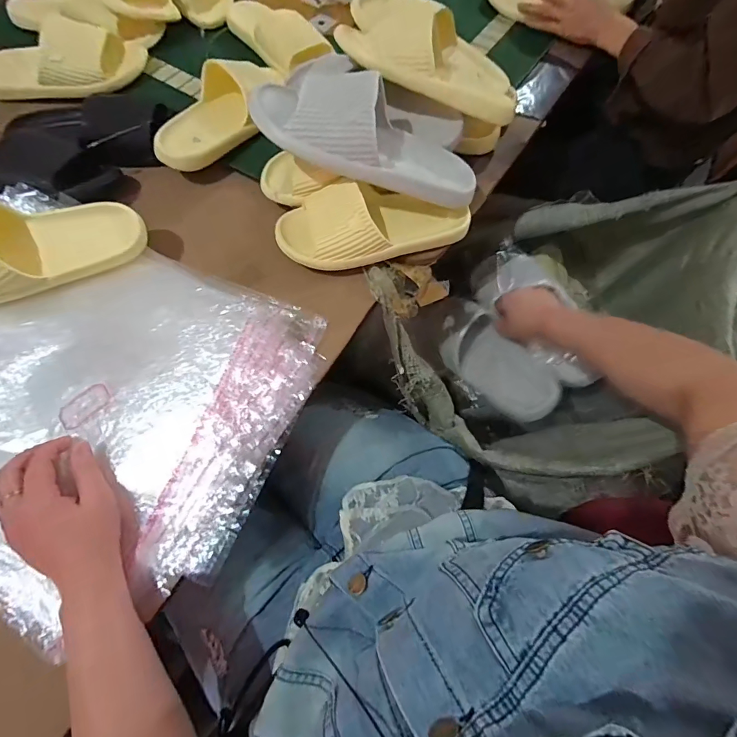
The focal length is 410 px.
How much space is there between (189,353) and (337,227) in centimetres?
22.8

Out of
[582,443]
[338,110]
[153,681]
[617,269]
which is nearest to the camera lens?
[153,681]

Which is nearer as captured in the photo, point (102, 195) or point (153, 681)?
point (153, 681)

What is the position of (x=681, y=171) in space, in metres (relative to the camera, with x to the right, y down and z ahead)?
(0.593, -0.373, 0.745)

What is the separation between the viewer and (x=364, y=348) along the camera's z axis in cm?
73.1

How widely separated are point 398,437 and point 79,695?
0.40 meters

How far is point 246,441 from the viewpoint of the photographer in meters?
0.45

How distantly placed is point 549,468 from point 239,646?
16.49 inches

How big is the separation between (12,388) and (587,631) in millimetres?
550

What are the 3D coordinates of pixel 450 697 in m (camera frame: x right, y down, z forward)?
(0.045, 0.174, 0.224)

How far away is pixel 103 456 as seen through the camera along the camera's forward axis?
0.42 m

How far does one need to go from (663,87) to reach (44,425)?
975 millimetres

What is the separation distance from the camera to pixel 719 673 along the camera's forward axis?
0.568ft

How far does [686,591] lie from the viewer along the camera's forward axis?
19.3 cm

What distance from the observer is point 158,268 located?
50.5 centimetres

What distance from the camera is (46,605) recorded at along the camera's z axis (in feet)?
1.31

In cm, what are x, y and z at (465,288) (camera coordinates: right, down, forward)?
(19.7, -16.2, 81.3)

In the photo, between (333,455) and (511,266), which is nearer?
(333,455)

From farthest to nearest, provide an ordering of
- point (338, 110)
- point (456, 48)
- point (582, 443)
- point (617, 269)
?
point (617, 269) > point (456, 48) > point (582, 443) > point (338, 110)

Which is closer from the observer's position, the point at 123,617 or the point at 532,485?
the point at 123,617

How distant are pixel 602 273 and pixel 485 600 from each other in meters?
0.81

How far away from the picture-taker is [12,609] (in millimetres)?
391

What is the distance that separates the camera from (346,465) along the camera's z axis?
1.884ft
